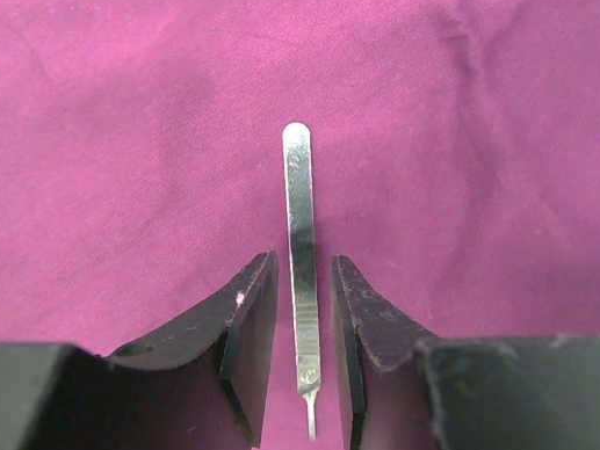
- Straight-line distance, the spot at (179,260) to the spot at (530,63) in m?
= 0.138
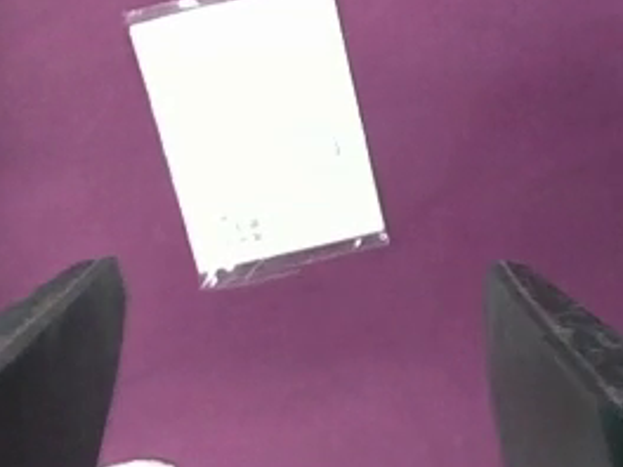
- Straight-line distance, the spot at (192,3) to the spot at (267,385) in m?
= 0.101
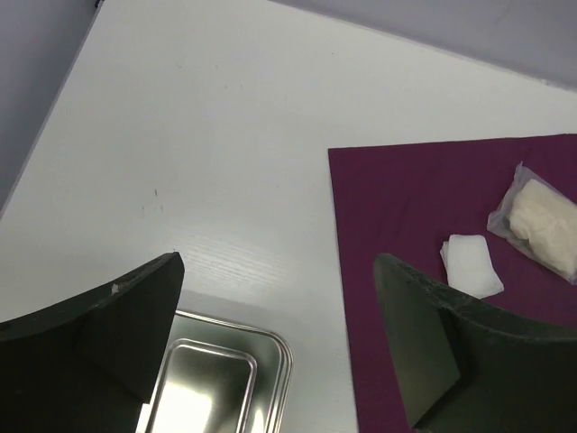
- Straight-line distance, the spot at (332,393) to the spot at (236,207) in m?
= 0.225
